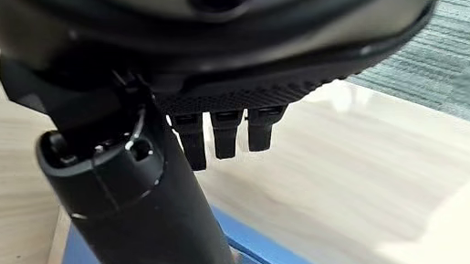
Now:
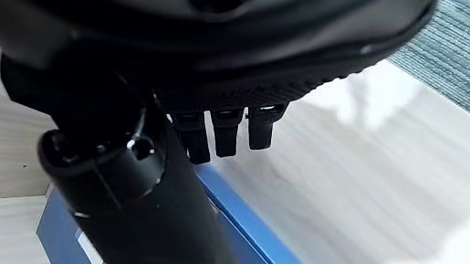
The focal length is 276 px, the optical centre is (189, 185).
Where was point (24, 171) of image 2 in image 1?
[17, 262]
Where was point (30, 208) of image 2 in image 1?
out of view
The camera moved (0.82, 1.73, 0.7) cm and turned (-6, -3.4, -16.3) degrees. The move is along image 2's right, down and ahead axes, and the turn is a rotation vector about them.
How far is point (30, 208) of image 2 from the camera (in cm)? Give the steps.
Same point in image 1: out of view, so can't triangulate
Estimated depth ≈ 40.9 cm
